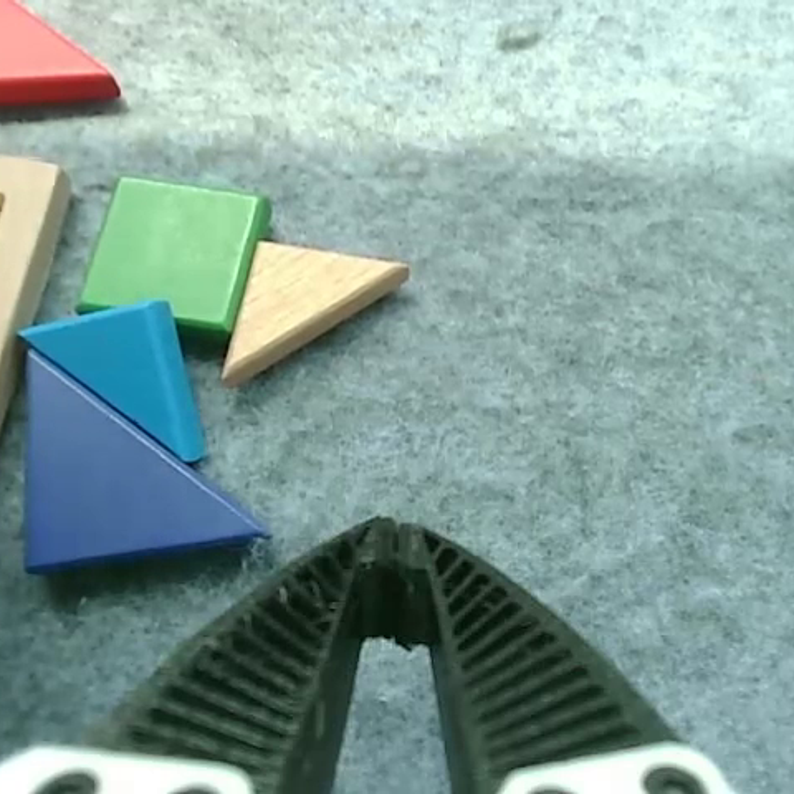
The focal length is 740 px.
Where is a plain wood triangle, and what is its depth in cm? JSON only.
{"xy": [301, 290], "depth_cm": 16.5}
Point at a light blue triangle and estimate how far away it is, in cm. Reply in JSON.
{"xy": [121, 351], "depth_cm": 15.5}
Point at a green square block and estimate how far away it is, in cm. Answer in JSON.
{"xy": [177, 243], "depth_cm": 16.7}
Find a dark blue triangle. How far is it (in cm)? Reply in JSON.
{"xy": [106, 495], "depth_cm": 14.8}
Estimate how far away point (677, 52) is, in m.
0.205
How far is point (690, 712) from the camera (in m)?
0.153
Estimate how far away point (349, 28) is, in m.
0.201
